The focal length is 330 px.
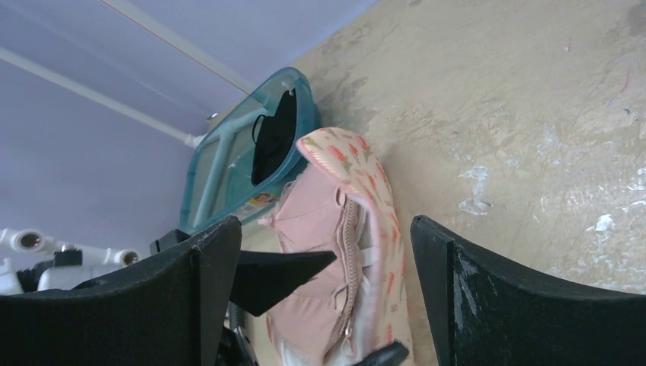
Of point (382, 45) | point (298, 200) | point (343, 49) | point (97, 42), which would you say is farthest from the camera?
point (97, 42)

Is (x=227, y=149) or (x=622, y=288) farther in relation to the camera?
(x=227, y=149)

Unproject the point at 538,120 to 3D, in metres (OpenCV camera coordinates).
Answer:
(0.221, -0.072, 0.346)

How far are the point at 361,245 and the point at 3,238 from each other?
0.55 meters

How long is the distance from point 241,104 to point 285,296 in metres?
0.52

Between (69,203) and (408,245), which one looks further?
(69,203)

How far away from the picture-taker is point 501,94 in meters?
0.39

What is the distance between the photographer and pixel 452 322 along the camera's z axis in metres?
0.10

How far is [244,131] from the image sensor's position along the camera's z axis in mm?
812

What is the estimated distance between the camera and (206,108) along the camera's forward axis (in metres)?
1.02

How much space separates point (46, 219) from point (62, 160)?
0.452 feet

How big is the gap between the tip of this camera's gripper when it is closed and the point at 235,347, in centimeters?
13.3

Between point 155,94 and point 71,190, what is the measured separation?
1.172 ft

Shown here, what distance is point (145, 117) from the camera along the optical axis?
868mm

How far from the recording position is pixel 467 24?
460 mm

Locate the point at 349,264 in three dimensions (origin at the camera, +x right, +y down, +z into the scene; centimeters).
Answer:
(2.4, 9.1, 39.6)

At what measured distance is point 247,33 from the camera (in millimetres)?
769

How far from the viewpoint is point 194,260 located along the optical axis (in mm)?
99

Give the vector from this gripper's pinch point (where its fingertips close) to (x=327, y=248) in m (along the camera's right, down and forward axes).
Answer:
(0.000, 0.060, 0.265)

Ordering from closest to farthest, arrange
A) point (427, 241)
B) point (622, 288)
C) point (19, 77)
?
point (427, 241) → point (622, 288) → point (19, 77)

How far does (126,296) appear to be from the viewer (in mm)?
66

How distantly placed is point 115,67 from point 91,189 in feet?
1.15

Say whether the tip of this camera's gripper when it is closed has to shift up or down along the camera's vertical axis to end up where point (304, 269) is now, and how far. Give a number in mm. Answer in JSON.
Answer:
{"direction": "down", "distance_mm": 44}

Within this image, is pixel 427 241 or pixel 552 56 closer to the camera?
pixel 427 241

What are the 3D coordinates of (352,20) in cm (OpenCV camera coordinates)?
(4.7, -34.4, 67.2)

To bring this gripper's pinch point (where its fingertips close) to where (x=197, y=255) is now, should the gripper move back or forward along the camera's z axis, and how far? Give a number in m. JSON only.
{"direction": "back", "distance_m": 0.049}

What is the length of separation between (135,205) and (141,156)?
0.437ft
